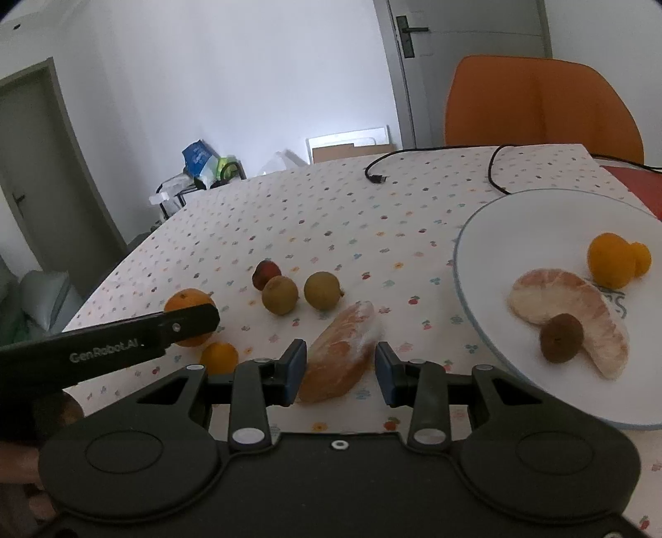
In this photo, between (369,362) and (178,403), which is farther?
(369,362)

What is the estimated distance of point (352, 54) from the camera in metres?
1.276

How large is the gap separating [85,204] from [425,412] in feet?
9.203

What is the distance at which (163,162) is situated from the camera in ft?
6.101

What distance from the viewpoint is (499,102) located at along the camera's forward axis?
1.628 ft

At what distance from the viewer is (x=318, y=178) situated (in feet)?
1.407

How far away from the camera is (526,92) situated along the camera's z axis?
0.486 meters

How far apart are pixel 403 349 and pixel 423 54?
5.127 feet

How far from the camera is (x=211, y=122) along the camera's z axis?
1631 mm

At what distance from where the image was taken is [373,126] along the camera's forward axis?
4.970 feet

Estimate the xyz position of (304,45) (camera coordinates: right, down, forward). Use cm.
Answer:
(-19.0, -118.9, 127.7)

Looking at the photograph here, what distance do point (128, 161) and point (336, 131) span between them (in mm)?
1663

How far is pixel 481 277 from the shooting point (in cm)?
16.6

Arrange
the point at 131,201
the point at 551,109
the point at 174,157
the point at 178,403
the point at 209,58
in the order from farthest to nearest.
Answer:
1. the point at 131,201
2. the point at 174,157
3. the point at 209,58
4. the point at 551,109
5. the point at 178,403

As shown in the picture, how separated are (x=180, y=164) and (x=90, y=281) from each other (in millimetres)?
1248

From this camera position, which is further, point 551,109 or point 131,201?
point 131,201

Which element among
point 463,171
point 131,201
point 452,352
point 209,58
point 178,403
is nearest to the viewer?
point 178,403

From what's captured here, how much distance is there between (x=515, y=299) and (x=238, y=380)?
0.518 feet

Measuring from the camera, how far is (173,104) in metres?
1.571

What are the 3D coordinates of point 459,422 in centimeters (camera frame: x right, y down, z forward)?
(5.5, 6.8, 12.5)

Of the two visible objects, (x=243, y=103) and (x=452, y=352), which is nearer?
(x=452, y=352)

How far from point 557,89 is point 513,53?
0.997m

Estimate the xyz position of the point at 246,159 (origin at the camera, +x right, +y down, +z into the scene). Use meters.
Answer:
(-0.582, -0.716, 1.765)
